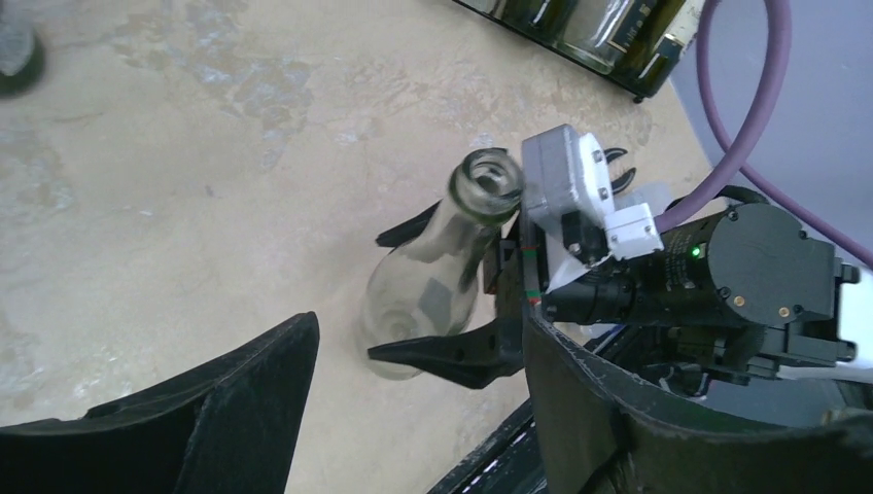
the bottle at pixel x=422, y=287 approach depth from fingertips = 0.082 m
